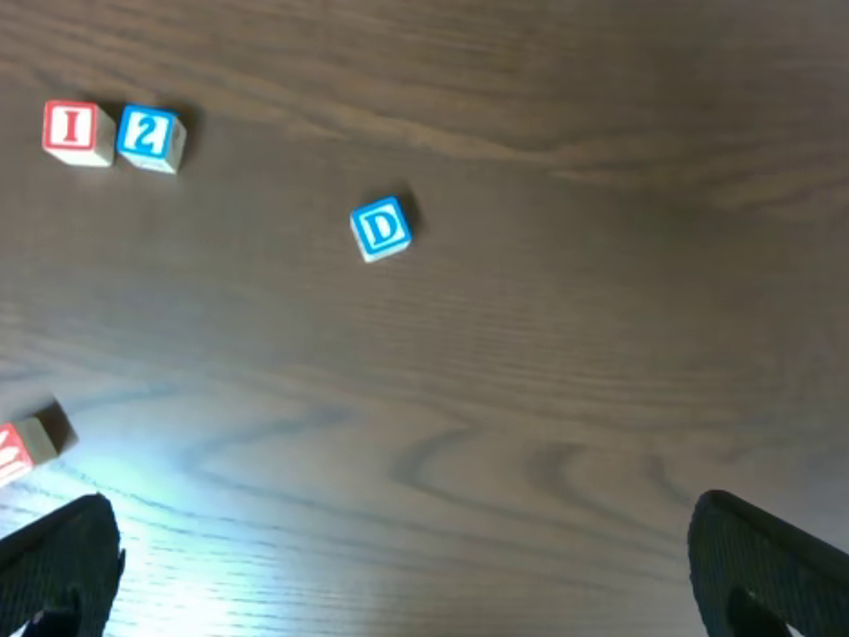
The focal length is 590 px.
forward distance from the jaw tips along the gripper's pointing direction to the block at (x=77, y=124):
29.4 centimetres
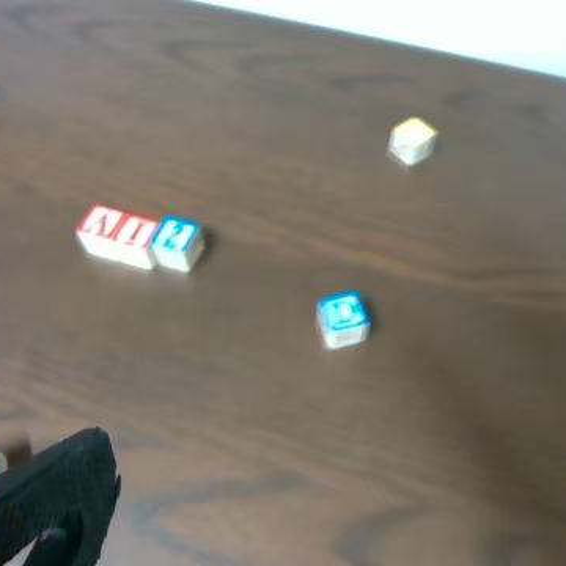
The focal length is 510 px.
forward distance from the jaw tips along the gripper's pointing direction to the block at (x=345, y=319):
26.7 centimetres
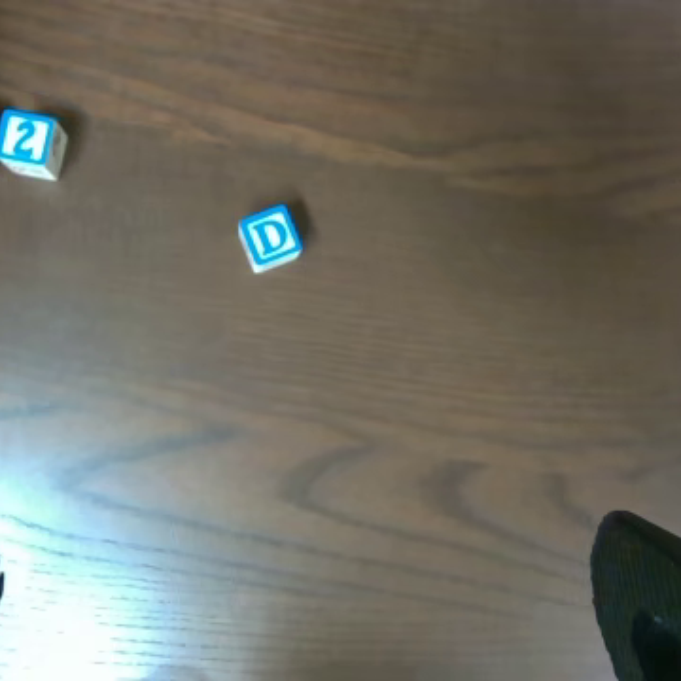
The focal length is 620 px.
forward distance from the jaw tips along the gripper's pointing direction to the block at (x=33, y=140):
29.4 centimetres
